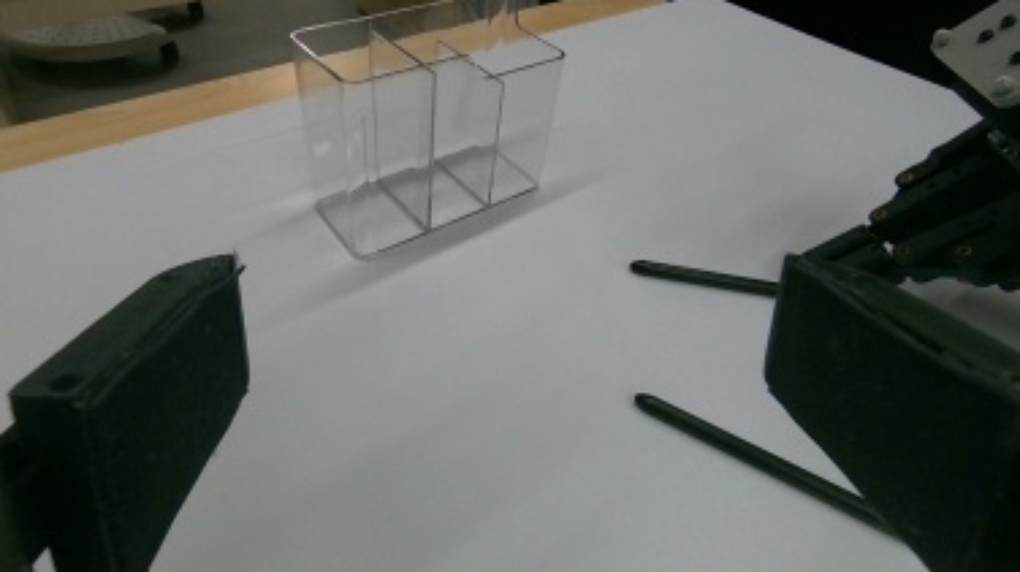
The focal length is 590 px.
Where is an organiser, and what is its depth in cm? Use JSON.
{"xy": [435, 126], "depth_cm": 27.8}
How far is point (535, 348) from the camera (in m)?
0.270
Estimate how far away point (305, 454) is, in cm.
22.6
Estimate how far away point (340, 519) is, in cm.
20.9
